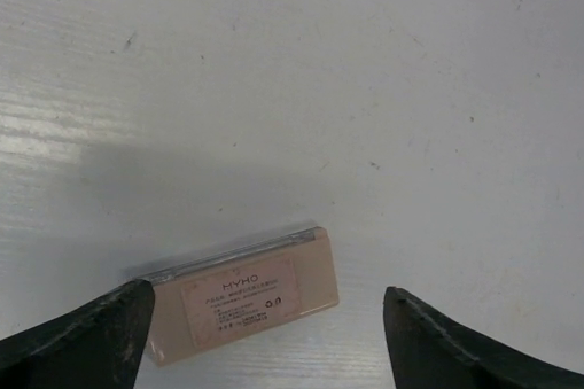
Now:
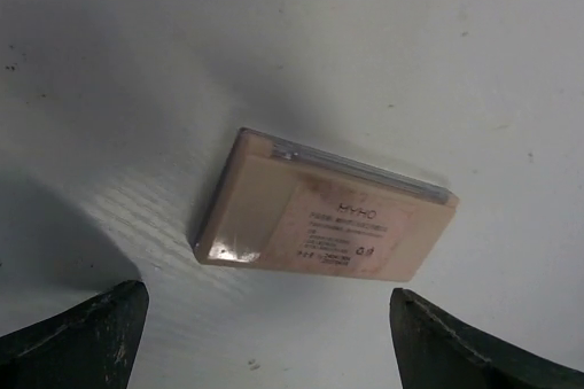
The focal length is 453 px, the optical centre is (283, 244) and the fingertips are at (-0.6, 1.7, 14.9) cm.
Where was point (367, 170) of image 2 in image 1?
[233, 253]
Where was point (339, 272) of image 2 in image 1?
[264, 326]
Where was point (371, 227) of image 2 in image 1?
[262, 286]
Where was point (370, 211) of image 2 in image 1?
[251, 277]
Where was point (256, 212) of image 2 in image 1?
[168, 321]
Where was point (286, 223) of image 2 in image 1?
[193, 316]
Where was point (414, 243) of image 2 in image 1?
[313, 276]
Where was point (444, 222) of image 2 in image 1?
[326, 249]
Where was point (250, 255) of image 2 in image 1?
[184, 348]
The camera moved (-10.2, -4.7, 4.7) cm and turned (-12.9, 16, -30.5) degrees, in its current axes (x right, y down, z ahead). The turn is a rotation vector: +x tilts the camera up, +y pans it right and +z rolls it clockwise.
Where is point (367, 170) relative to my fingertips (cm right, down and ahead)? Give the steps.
Same point in image 1: (233, 253)
Lens distortion: small
With the camera's turn undone = (233, 253) rotated by (12.9, -16, 30.5) degrees = (131, 86)
Shift in x = 131 − 367 = -236 px
Pixels from centre = 131 − 283 = -152 px
Depth = (focal length × move right − pixels from centre × move ahead) ÷ shift = (453 × (-10.2) − (-152) × 4.7) ÷ (-236) = (-4620.6 − (-714.4)) ÷ (-236) = -3906.2 ÷ (-236) = 16.6 cm
Right of the camera = (x − centre x) × depth ÷ focal length = (367 − 283) × 16.6 ÷ 453 = 3.1 cm
Down from the camera = (y − centre y) × depth ÷ focal length = (170 − 244) × 16.6 ÷ 453 = -2.7 cm
Offset = (right, down, depth) − fingertips = (3.1, -2.7, 16.6) − (-0.6, 1.7, 14.9) = (3.7, -4.4, 1.7) cm
Would the fingertips close on that exact spot? no
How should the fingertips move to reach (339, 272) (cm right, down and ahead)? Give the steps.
Same point in image 1: (264, 326)
Lens distortion: small
With the camera's turn undone = (264, 326) rotated by (12.9, -16, 30.5) degrees = (124, 173)
Shift in x = 124 − 339 = -215 px
Pixels from centre = 124 − 283 = -159 px
Depth = (focal length × move right − pixels from centre × move ahead) ÷ shift = (453 × (-10.2) − (-159) × 4.7) ÷ (-215) = (-4620.6 − (-747.3)) ÷ (-215) = -3873.3 ÷ (-215) = 18.0 cm
Right of the camera = (x − centre x) × depth ÷ focal length = (339 − 283) × 18.0 ÷ 453 = 2.2 cm
Down from the camera = (y − centre y) × depth ÷ focal length = (272 − 244) × 18.0 ÷ 453 = 1.1 cm
Offset = (right, down, depth) − fingertips = (2.2, 1.1, 18.0) − (-0.6, 1.7, 14.9) = (2.8, -0.6, 3.1) cm
Would the fingertips close on that exact spot? no
